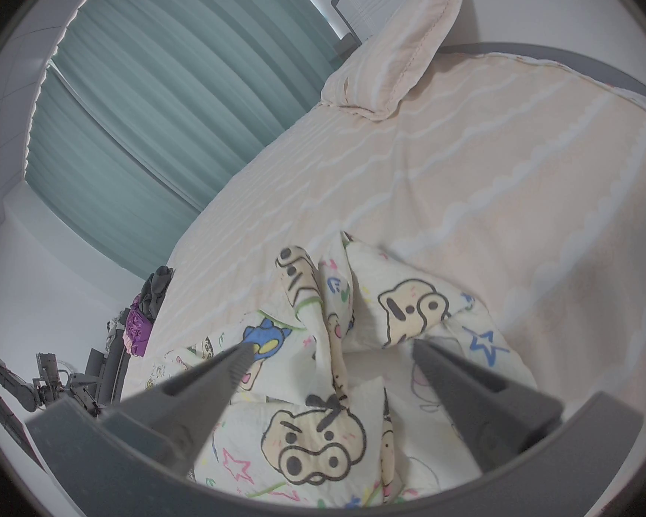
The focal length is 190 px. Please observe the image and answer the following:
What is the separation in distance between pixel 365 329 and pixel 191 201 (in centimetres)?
193.2

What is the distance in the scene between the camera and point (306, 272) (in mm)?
118

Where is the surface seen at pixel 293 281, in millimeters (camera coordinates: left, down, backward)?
(17, 13, -113)

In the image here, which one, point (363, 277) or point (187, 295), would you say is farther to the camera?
point (187, 295)

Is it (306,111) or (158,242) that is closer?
(306,111)

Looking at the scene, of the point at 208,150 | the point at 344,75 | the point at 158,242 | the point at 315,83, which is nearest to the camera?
the point at 344,75

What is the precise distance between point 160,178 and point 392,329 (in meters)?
2.007

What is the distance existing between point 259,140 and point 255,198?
1.116 meters

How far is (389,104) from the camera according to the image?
29.8cm

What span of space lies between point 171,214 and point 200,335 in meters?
1.849

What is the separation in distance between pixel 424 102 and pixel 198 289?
1.977 ft

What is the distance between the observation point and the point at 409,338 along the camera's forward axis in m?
0.104

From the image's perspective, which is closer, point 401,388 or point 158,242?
point 401,388

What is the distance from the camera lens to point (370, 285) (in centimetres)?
11.6

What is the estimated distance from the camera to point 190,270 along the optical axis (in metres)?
0.560

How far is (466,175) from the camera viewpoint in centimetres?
14.0

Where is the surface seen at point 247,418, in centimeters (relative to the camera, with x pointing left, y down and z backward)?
(6.6, 13.9, -13.3)

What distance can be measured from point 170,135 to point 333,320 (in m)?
1.830

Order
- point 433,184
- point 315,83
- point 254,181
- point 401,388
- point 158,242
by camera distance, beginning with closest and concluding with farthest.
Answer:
point 401,388, point 433,184, point 254,181, point 315,83, point 158,242

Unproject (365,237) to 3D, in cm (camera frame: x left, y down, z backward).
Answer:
(-4.0, -1.9, -17.6)

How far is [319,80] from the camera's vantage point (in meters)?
1.048

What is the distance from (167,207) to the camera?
4.849 feet

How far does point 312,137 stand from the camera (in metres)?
0.494
